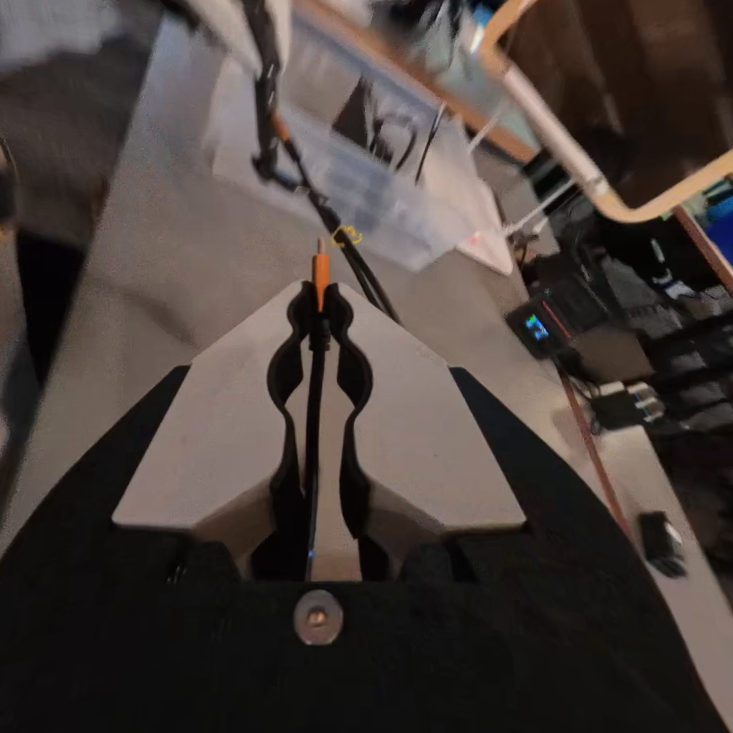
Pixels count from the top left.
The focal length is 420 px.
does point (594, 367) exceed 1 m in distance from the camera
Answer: Nope
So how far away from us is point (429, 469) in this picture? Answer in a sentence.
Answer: It's about 0.08 m away.
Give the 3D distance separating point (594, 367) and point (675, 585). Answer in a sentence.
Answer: That's roughly 0.27 m.
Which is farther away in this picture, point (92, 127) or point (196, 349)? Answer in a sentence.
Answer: It would be point (92, 127).
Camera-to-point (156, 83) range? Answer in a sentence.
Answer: It's 0.39 m away.
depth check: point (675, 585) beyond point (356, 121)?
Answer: Yep
